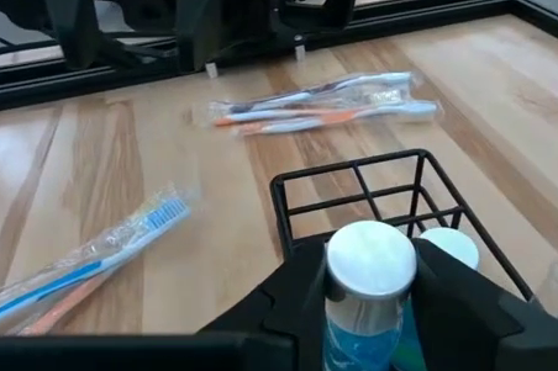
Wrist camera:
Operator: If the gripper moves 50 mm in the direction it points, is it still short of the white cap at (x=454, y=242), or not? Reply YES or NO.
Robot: NO
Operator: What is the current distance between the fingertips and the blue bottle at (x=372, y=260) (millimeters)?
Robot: 13 mm
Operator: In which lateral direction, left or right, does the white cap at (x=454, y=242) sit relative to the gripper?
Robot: Right
